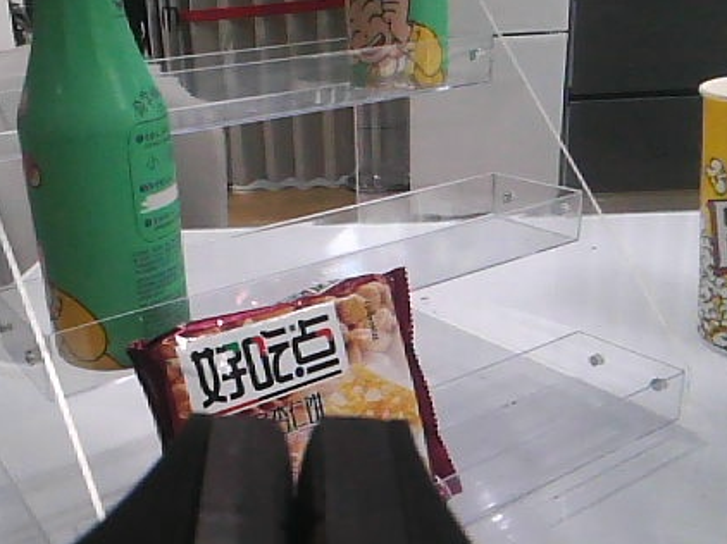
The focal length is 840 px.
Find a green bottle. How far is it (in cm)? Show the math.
Pixel: (93, 112)
Opposite edges: (20, 146), (167, 126)
Size in the image = sqrt((167 - 20)^2 + (146 - 126)^2) = 148 px
True size ≈ 6.3 cm
Depth = focal length * true size / size in the image = 840 * 6.3 / 148 = 35.8 cm
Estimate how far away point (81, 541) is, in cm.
8.3
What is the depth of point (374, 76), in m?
0.53
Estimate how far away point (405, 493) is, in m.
0.10
